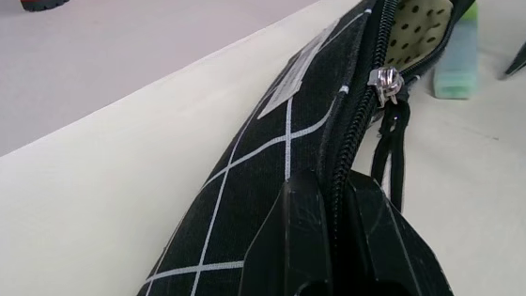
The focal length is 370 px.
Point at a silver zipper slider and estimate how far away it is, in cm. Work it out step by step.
Position in the image: (386, 79)
Edge pixels: (378, 69), (397, 101)
Size in the image = √((397 − 378)² + (101 − 69)²) = 37 px
Actual size ≈ 1.0 cm
Depth = focal length × actual size / size in the image = 370 × 1.0 / 37 = 10.0 cm
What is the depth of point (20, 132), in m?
0.28
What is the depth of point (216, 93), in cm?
28.0
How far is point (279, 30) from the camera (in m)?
0.34
